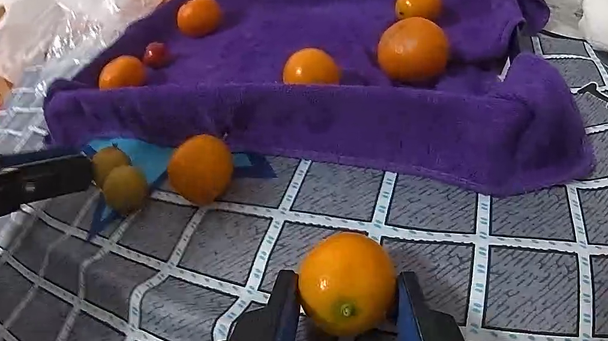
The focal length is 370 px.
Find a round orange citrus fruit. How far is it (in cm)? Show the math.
Position in the image: (346, 284)
Opposite edges: (324, 238), (370, 330)
Size in the image = sqrt((370 - 324)^2 + (330 - 238)^2) = 103 px
Real size ≈ 3.1 cm
Distance from the camera = focal length * real size / size in the image = 370 * 3.1 / 103 = 11.1 cm
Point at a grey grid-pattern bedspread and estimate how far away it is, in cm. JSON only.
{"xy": [550, 278], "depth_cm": 11.8}
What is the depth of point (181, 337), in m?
0.122
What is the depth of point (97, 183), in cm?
17.7
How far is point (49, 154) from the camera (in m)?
0.161
